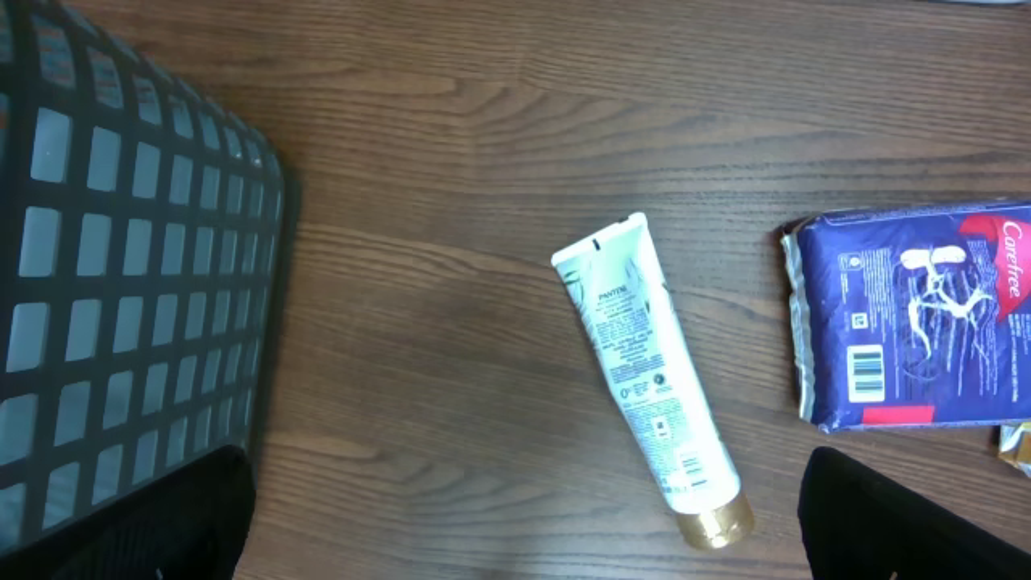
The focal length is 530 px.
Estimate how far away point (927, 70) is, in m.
0.341
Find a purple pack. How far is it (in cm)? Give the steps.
Pixel: (910, 276)
Edges: (905, 209), (917, 426)
Apparent size = √((917 - 905)² + (426 - 209)²) = 217 px
True size ≈ 12.5 cm
Distance = focal length · true size / apparent size = 530 · 12.5 / 217 = 30.5 cm
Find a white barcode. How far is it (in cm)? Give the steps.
Pixel: (864, 353)
Edges: (866, 345), (866, 401)
Apparent size = 401 - 345 = 56 px
True size ≈ 3.3 cm
Distance = focal length · true size / apparent size = 530 · 3.3 / 56 = 31.2 cm
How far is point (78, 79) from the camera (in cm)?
19.9
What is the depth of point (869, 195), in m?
0.348
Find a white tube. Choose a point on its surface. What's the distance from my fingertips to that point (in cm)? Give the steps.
Where the fingertips would meet: pixel (512, 477), depth ≈ 9.5 cm
White tube: pixel (609, 271), depth ≈ 34.9 cm
Forward = object depth - fingertip depth = 34.9 - 9.5 = 25.4 cm
Right of the fingertips ≈ 6.2 cm
Down from the fingertips ≈ -4.7 cm
Straight-line distance = √(forward² + right² + down²) = √(25.4² + 6.2² + (-4.7)²) = 26.6 cm
